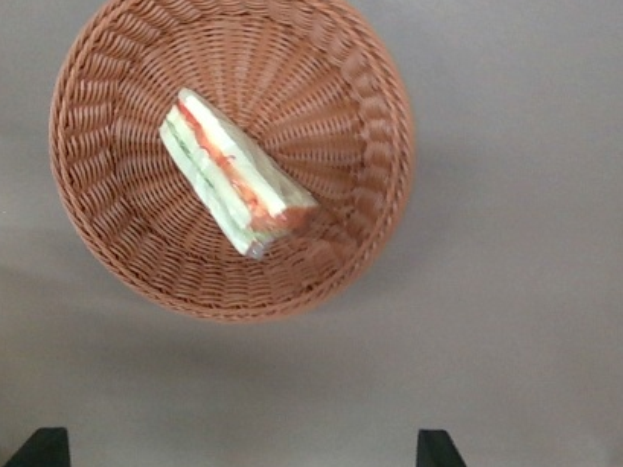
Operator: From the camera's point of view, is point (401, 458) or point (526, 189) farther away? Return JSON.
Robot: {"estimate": "point (401, 458)"}
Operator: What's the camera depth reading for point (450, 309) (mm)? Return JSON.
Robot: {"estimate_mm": 574}
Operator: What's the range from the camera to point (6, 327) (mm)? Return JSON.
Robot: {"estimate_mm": 580}
